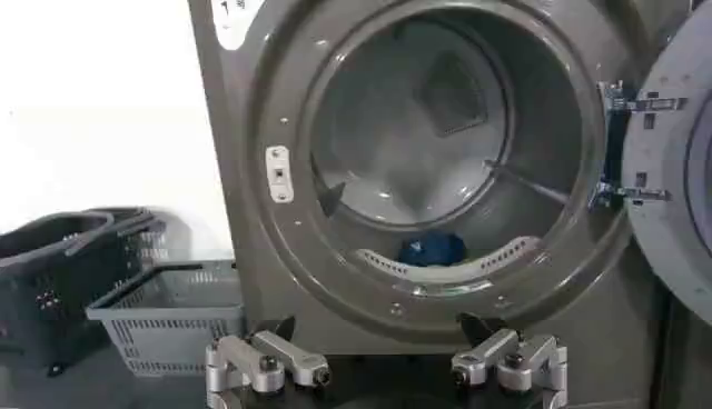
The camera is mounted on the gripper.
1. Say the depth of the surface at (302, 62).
3.3 centimeters.
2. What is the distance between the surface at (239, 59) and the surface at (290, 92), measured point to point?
0.5 centimeters.
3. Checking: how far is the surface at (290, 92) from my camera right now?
3.4 centimeters.
